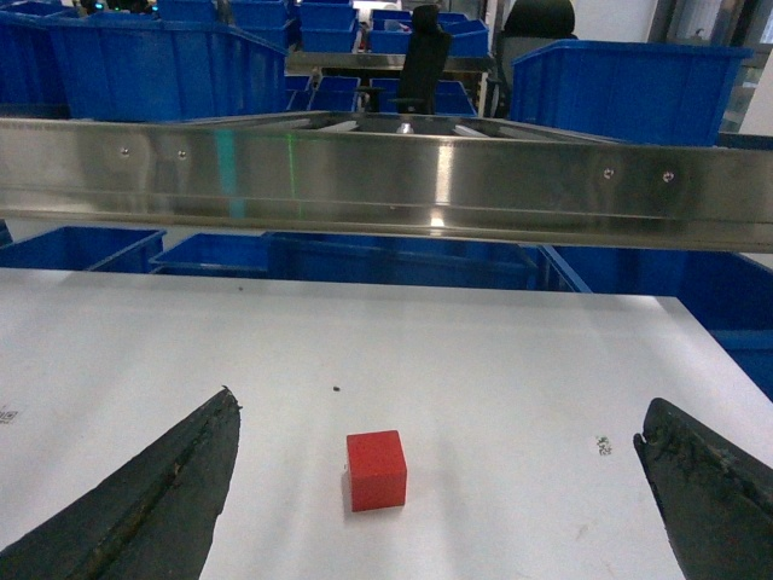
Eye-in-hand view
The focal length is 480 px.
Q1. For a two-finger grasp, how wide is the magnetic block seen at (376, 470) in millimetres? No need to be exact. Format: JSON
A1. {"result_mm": 36}

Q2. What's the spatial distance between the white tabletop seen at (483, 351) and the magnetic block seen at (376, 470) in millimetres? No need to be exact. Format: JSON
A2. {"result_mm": 205}

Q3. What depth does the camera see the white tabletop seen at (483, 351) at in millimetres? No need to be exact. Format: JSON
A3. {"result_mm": 471}

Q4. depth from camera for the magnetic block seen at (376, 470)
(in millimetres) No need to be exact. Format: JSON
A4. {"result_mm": 299}

